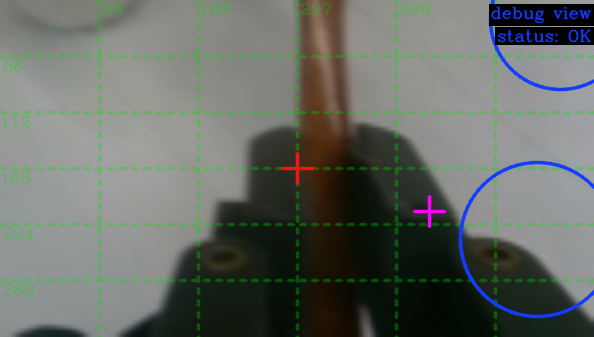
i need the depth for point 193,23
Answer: ~8.7 inches.
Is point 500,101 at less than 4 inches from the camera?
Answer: Nope.
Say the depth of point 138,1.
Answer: ~8.9 inches.
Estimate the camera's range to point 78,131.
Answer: ~8.4 inches.
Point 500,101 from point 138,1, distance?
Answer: ~6.0 inches.
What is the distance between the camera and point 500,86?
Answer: ~8.0 inches.
